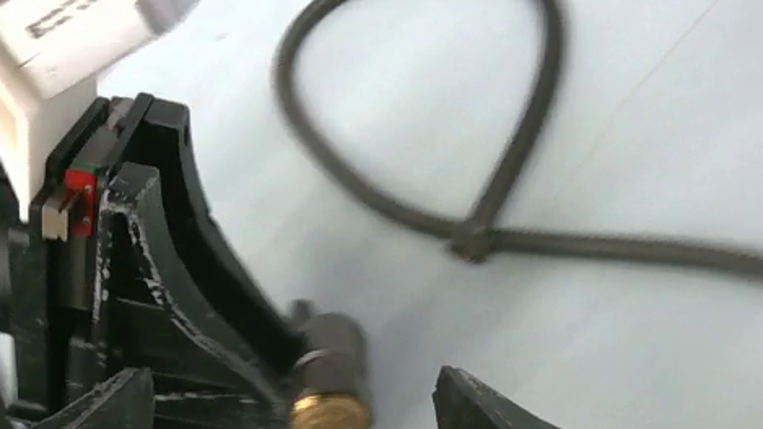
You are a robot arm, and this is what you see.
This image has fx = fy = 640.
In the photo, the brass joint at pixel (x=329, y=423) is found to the right of the gripper.
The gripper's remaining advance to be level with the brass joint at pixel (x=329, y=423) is 2 centimetres.
